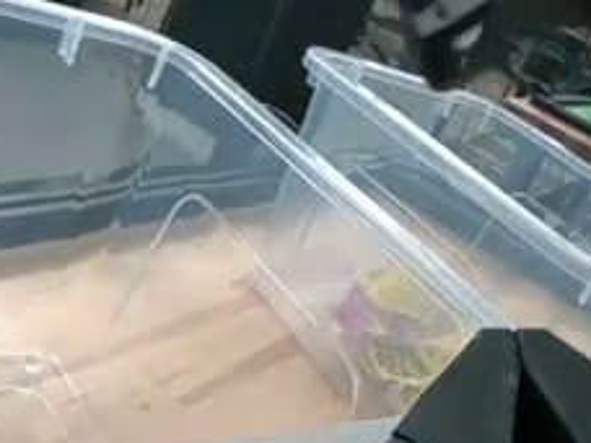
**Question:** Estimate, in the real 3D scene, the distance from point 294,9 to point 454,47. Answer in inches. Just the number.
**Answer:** 107.5

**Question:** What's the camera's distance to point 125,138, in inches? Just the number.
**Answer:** 19.0

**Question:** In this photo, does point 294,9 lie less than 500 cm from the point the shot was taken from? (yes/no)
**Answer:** yes

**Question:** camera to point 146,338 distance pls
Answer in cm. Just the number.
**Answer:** 44.7

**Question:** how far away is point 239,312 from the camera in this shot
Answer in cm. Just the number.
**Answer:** 50.2

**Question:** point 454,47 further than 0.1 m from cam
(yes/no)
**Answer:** yes

